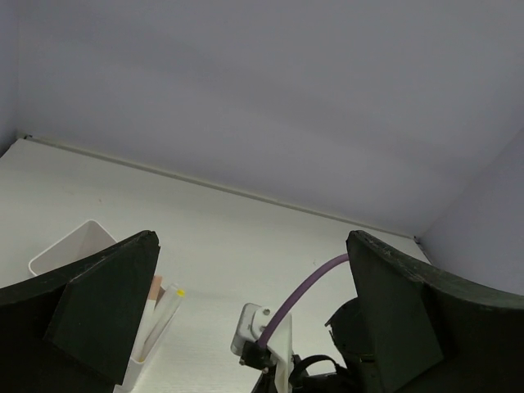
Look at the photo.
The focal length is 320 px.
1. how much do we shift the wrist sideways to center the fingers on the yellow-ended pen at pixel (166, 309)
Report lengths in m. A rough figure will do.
0.12 left
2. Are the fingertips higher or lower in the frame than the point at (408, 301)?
higher
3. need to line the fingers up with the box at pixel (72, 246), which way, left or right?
left
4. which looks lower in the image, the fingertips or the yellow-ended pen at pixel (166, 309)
the yellow-ended pen at pixel (166, 309)
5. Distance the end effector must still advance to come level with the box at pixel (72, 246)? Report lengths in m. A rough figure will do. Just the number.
0.11
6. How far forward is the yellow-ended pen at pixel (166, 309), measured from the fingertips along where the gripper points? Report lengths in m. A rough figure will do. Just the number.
0.06
